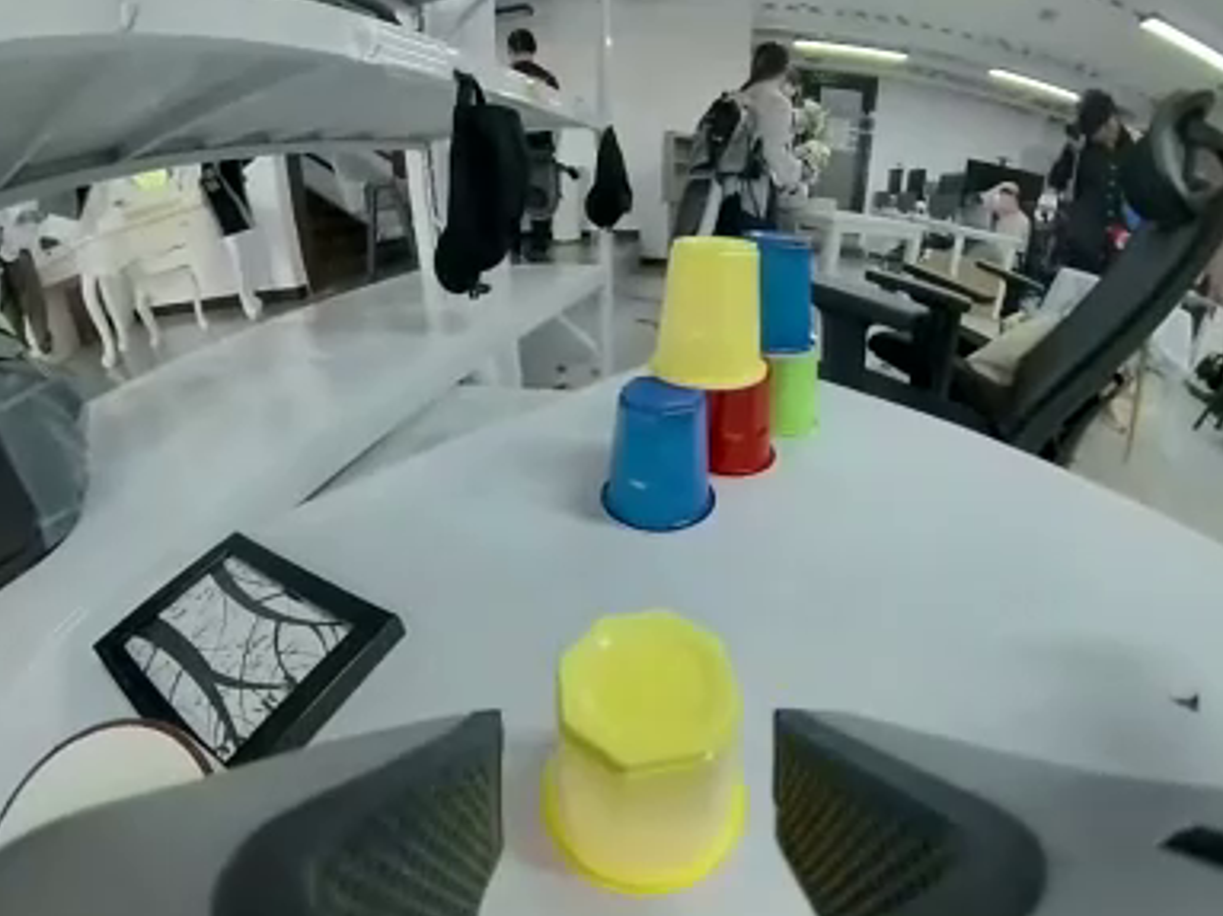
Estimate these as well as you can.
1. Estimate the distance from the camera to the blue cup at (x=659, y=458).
267 mm
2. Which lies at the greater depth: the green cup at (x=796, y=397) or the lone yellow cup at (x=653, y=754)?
the green cup
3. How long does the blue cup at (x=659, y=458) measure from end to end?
89 mm
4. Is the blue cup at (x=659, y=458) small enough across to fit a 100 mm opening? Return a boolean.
true
